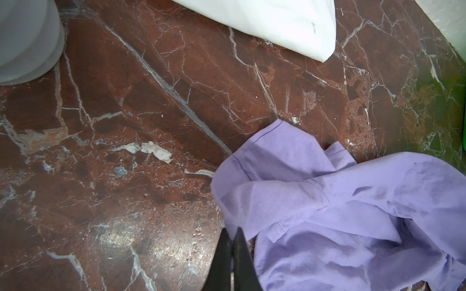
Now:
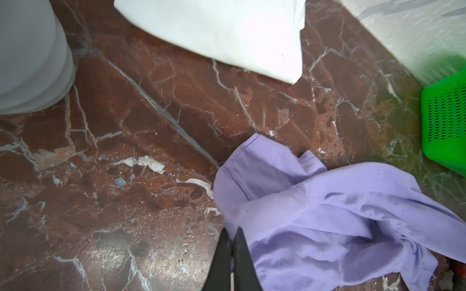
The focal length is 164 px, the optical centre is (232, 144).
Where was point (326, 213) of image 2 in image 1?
[353, 213]
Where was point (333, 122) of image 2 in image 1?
[365, 110]
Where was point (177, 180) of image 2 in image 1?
[186, 171]
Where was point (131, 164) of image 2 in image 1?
[133, 151]
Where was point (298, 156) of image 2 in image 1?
[325, 148]
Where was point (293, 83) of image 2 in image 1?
[322, 61]
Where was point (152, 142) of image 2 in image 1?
[157, 126]
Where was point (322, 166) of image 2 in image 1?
[352, 161]
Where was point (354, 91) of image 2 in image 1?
[391, 73]
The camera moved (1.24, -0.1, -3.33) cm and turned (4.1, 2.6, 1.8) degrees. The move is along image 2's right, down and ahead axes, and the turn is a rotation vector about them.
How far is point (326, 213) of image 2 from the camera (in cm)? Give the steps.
Match in image 1: (353, 213)
Lens distortion: small
With the camera's turn undone = (353, 213) rotated by (-4.1, -2.6, -1.8) degrees = (348, 221)
Disparity in x = 348 − 326 = 22 px
Pixels from centre = 348 − 232 = 116 px
Depth = (focal length × move right − pixels from centre × move ahead) / disparity = (164 × 1.24 − 116 × (-3.33)) / 22 = (203.36 − (-386.28)) / 22 = 589.64 / 22 = 26.8 cm
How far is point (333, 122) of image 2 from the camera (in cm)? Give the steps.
Match in image 1: (365, 110)
Lens distortion: small
With the camera's turn undone = (365, 110) rotated by (-4.1, -2.6, -1.8) degrees = (351, 119)
Disparity in x = 351 − 333 = 18 px
Pixels from centre = 351 − 232 = 119 px
Depth = (focal length × move right − pixels from centre × move ahead) / disparity = (164 × 1.24 − 119 × (-3.33)) / 18 = (203.36 − (-396.27)) / 18 = 599.63 / 18 = 33.3 cm
